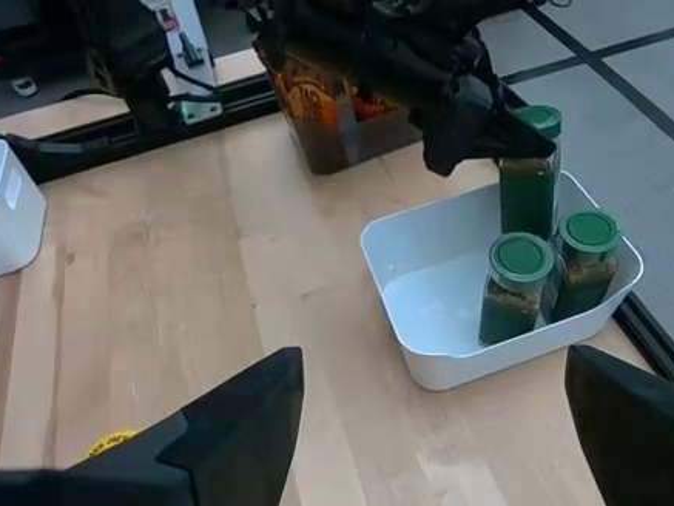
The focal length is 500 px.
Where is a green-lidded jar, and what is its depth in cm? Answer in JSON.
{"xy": [520, 255], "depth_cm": 35.2}
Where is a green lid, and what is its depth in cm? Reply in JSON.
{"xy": [542, 116], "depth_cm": 37.9}
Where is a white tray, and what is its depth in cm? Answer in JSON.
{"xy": [424, 244], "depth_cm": 46.2}
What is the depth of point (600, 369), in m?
0.093
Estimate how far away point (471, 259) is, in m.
0.489
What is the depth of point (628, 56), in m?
2.127
